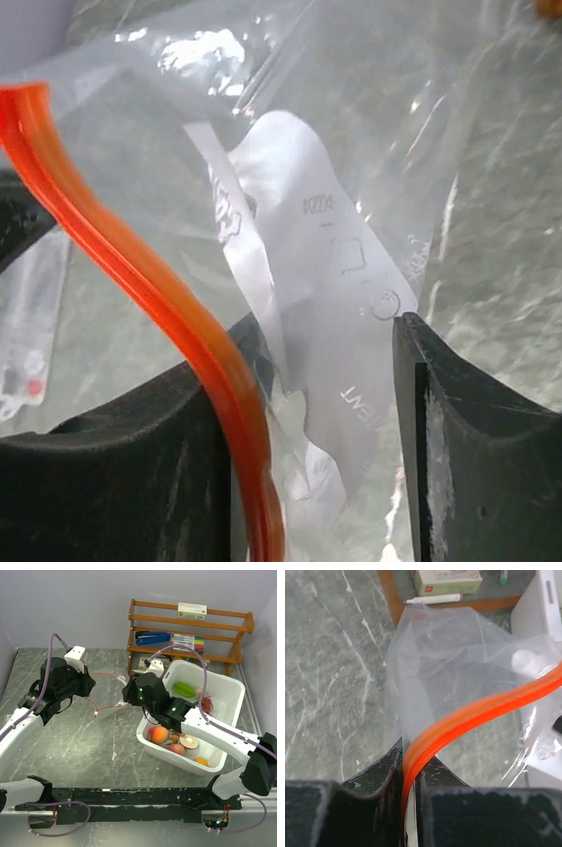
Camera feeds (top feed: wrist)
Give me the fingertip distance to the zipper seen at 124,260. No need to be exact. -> About 66 mm
